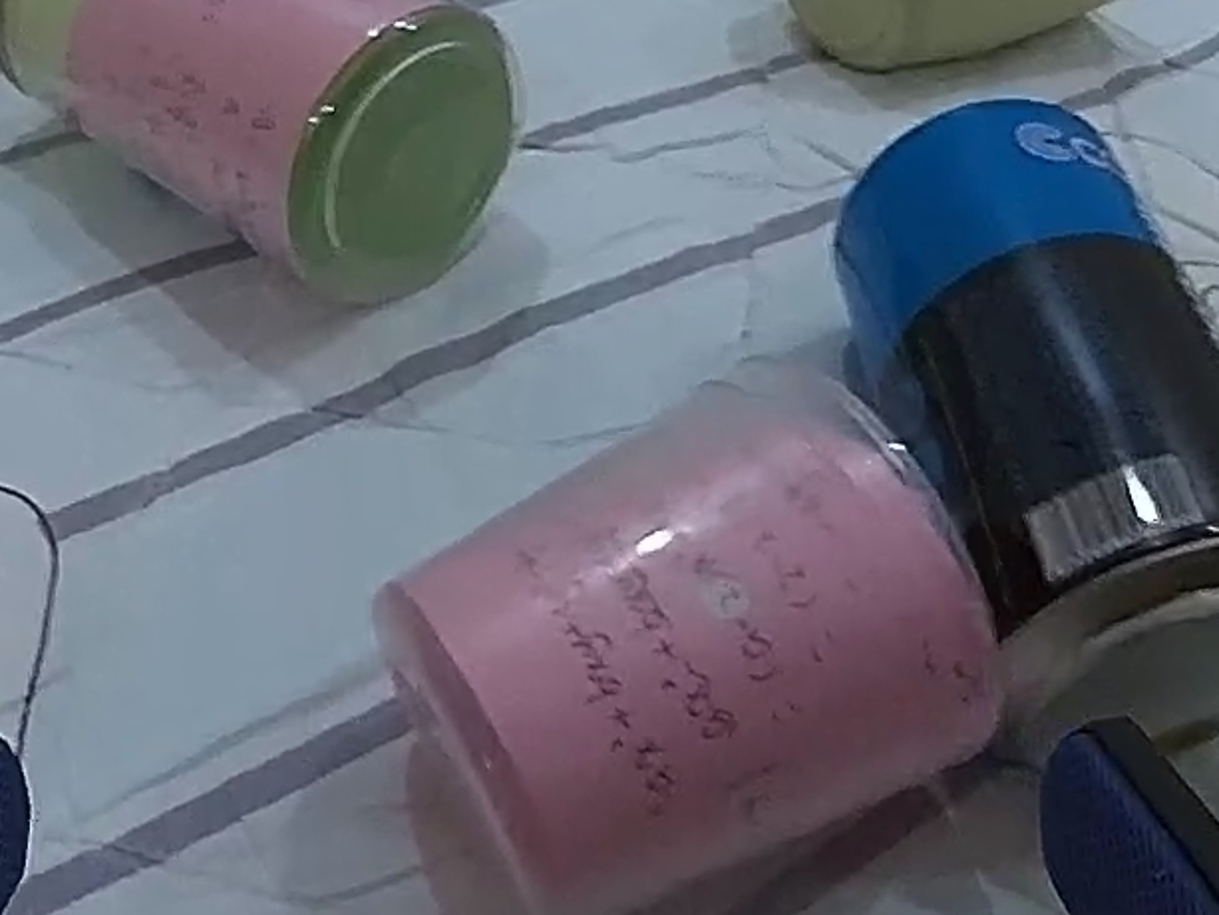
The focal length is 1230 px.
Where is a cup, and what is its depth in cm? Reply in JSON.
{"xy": [724, 635], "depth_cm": 14.3}
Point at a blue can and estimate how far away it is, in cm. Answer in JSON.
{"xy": [1033, 339], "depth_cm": 17.8}
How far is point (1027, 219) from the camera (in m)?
0.194
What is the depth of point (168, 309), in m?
0.261
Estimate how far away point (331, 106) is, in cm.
22.2
